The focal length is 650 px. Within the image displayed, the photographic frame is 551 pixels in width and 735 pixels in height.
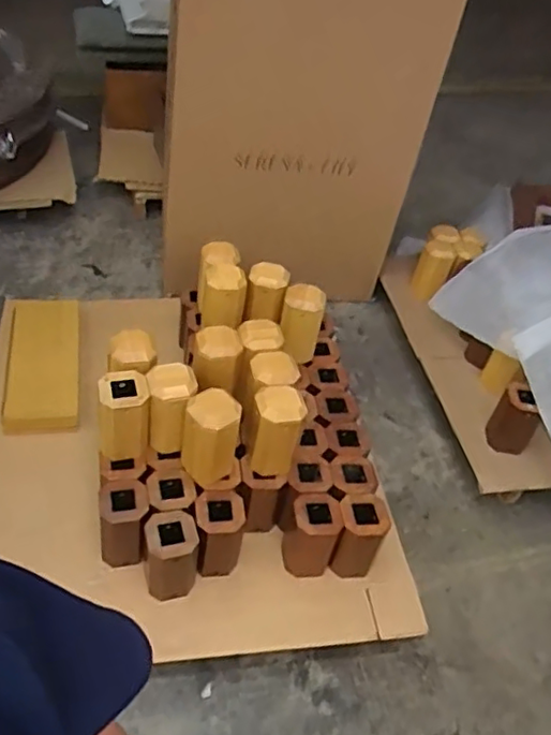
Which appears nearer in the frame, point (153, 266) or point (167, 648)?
point (167, 648)

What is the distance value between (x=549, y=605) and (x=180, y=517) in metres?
0.964

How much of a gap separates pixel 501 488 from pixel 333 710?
30.06 inches

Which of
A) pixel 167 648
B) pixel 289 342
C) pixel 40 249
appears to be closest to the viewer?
pixel 167 648

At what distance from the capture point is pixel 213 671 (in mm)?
1464

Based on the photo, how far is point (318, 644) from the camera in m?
1.419

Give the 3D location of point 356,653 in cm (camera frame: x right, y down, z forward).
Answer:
(17.8, 63.8, 152.5)

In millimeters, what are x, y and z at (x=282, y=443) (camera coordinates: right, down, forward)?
(13, 161, 1416)

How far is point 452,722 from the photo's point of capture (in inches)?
57.23

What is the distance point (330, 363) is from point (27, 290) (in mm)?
1340

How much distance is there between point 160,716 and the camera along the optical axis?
1320 millimetres

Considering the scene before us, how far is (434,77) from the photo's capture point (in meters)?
2.001

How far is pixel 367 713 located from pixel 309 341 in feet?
2.807

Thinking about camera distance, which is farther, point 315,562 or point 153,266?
point 153,266

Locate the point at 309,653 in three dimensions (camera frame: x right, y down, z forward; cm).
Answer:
(7.2, 63.4, 150.9)

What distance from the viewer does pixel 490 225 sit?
2479 mm

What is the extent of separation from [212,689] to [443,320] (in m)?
1.396

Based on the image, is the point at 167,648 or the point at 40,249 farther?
the point at 40,249

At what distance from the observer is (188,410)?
1.346 m

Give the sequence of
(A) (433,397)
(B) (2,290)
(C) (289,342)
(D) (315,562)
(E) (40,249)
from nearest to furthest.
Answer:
(D) (315,562)
(C) (289,342)
(A) (433,397)
(B) (2,290)
(E) (40,249)

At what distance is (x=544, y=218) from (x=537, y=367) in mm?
865

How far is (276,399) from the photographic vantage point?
1.377 meters

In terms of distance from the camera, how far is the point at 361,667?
4.932 feet
